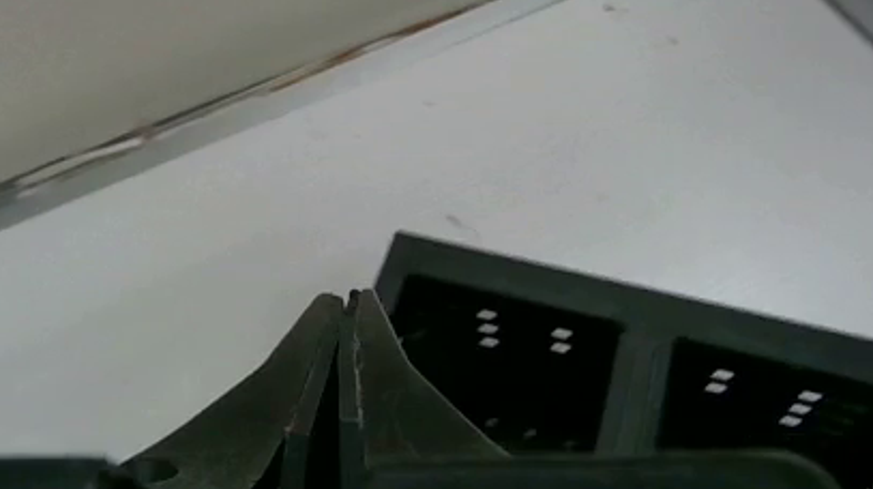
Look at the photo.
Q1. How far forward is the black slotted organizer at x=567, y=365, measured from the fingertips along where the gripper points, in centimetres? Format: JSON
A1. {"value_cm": 7.0}

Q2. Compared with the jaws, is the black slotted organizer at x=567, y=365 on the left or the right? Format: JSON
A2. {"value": "right"}

